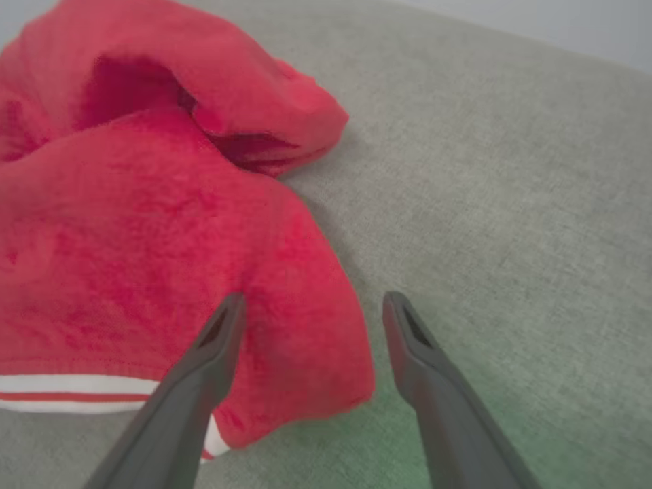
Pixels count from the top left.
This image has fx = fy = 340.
Looking through the camera, point 363,69 is about 0.218 metres away.
From where the picture was taken, point 489,336 is about 0.134 metres away.
Comparing how far point 354,221 and point 430,113 are from the camera, the nearer is point 354,221.
Of point 161,403 and point 640,94, the one in front from the camera's view is point 161,403.
The z-distance from the camera to point 291,31 is 0.251 metres.
Going straight from point 161,403 to point 354,221 covers 0.116 metres.
Point 363,69 and point 489,336 sit about 0.175 metres from each other.
